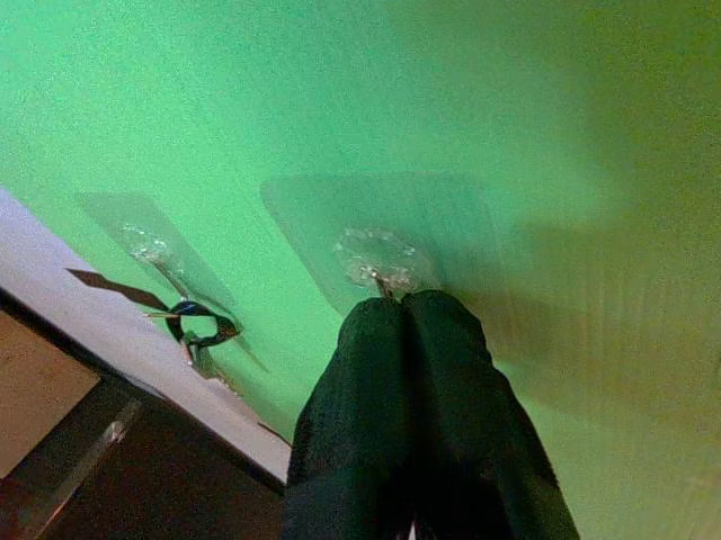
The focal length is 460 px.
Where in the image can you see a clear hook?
(376, 244)

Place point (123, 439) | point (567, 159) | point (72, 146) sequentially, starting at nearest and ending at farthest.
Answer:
point (567, 159)
point (72, 146)
point (123, 439)

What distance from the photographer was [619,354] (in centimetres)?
8.8

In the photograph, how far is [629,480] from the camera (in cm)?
12.8

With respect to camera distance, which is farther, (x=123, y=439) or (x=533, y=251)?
(x=123, y=439)

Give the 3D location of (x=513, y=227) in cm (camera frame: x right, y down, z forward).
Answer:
(2.5, -0.6, 7.5)

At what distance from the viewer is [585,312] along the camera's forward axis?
8.4 cm

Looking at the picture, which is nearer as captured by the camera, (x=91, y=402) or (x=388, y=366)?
(x=388, y=366)

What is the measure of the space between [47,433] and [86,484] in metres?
0.123

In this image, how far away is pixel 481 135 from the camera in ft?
0.212

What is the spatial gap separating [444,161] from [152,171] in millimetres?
83

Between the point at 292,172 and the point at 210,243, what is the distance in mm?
56

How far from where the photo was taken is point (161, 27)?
7.7 centimetres

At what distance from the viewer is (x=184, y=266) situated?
0.164 metres

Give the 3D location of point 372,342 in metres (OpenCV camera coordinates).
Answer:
(0.002, 0.013, 0.079)

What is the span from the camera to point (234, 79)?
7.8 centimetres

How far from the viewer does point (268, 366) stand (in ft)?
0.700

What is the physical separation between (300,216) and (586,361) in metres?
0.069
